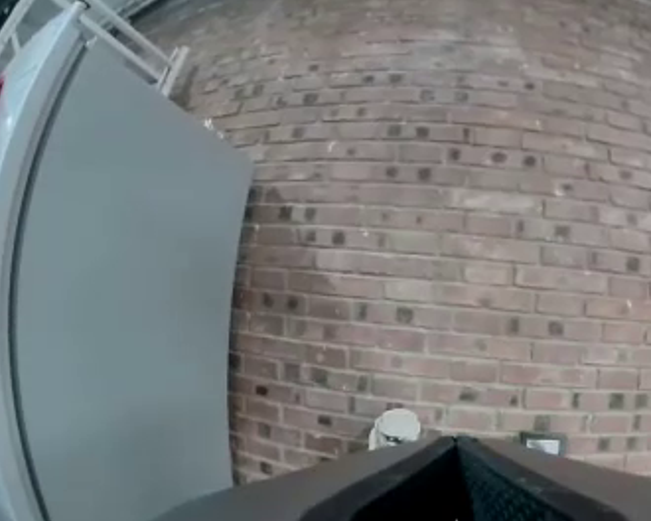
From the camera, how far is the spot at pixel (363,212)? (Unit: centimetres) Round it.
Looks like 73 cm.
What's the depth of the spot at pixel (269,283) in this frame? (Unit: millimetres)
Around 808 mm.
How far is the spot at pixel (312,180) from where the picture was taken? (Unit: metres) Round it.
Around 0.80 m.
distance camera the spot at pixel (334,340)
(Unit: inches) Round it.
The camera is 28 in from the spot at pixel (334,340).
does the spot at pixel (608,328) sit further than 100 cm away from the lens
No.
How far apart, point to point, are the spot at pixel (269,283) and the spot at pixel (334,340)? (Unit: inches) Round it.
About 9 in apart.
